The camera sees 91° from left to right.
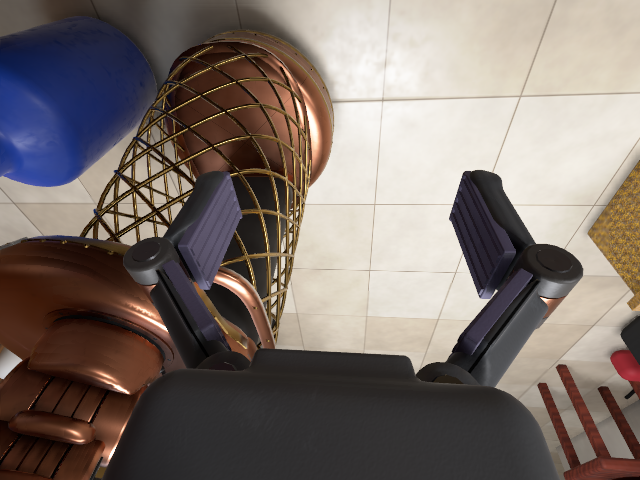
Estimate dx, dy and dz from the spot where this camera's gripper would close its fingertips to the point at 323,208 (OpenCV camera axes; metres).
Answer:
(0.006, -0.125, 1.303)

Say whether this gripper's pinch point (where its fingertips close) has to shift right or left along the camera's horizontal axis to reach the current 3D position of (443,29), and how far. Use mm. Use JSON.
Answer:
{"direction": "right", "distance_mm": 357}

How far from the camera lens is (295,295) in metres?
1.927

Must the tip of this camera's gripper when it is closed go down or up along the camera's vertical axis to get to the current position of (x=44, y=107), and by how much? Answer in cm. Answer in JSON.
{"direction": "up", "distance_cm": 28.3}

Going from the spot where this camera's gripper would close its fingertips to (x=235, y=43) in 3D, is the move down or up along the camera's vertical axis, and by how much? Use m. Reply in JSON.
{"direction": "up", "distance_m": 0.491}

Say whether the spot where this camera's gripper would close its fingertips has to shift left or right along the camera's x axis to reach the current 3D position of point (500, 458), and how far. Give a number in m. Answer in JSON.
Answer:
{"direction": "right", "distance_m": 0.016}

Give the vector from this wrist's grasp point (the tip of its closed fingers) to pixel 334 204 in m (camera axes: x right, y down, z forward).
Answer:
(0.056, -0.141, 1.282)

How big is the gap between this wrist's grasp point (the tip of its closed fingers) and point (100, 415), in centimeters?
42.7

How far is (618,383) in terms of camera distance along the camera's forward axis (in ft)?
7.726

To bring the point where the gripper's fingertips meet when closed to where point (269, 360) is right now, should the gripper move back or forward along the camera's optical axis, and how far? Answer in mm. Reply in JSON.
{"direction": "back", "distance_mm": 72}

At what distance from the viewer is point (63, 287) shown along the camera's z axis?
386 millimetres

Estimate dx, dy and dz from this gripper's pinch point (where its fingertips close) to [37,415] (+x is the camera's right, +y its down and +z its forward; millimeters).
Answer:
(-315, 209, 205)

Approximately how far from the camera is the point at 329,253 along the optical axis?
1.642m

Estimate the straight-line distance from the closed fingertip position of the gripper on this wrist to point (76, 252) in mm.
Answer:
425

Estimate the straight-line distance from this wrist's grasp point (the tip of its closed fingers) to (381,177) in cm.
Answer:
121.3

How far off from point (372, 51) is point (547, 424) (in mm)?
3766

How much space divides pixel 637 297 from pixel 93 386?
5.232 feet

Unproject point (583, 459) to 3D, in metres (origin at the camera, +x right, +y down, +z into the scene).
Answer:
(2.601, 2.167, 3.096)

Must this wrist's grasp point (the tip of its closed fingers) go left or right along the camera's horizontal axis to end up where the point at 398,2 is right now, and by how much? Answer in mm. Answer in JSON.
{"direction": "right", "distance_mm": 215}

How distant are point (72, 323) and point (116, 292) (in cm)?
7.1
